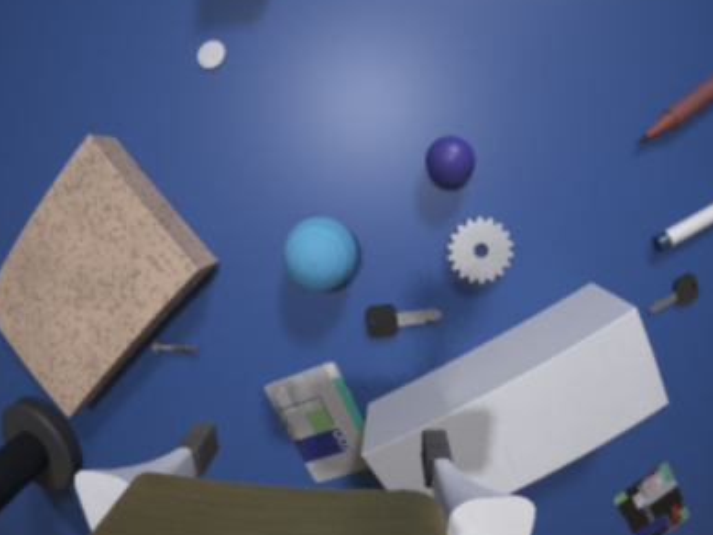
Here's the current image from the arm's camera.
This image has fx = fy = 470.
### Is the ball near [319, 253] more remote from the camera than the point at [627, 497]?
no

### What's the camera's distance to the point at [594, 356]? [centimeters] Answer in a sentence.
From the viewpoint of this photo, the point at [594, 356] is 22.1 cm away.

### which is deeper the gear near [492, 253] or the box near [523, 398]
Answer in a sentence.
Of the gear near [492, 253] and the box near [523, 398], the camera is farther from the gear.

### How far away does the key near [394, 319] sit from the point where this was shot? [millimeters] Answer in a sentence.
The z-distance from the camera to the key near [394, 319] is 290 mm.

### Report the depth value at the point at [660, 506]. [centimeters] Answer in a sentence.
The point at [660, 506] appears at a camera distance of 30.3 cm.

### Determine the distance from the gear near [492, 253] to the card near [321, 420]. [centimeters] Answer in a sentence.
The distance separating the gear near [492, 253] and the card near [321, 420] is roughly 16.0 cm.

